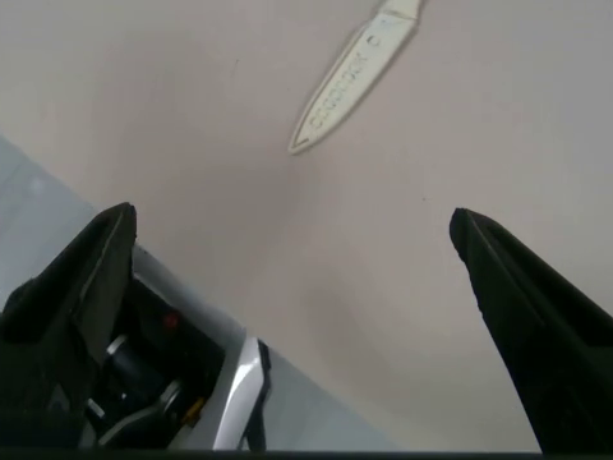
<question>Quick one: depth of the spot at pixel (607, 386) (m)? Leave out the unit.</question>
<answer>0.072</answer>
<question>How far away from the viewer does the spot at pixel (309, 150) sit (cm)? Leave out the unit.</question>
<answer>25.5</answer>
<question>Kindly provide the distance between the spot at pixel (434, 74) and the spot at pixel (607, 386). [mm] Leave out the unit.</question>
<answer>224</answer>
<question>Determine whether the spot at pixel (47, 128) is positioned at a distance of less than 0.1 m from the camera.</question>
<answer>No.</answer>
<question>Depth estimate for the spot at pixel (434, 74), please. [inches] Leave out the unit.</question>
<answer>10.2</answer>
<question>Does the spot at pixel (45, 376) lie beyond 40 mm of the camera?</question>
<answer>Yes.</answer>
